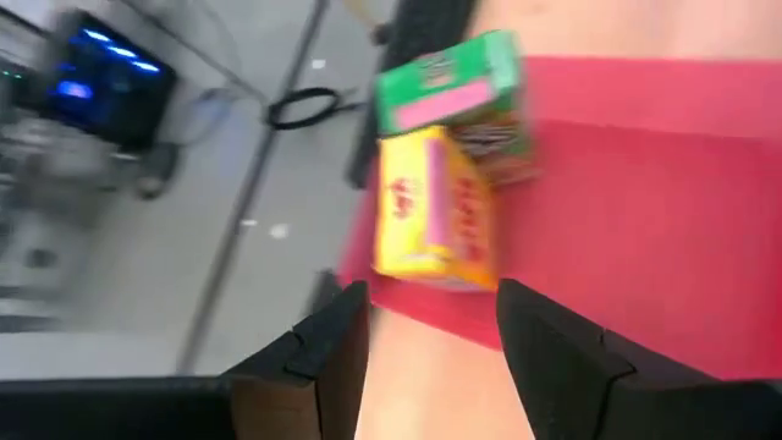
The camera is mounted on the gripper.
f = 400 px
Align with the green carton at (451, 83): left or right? right
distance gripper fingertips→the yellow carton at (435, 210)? 8.7 cm
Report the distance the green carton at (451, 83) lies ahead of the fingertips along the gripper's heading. 12.4 cm
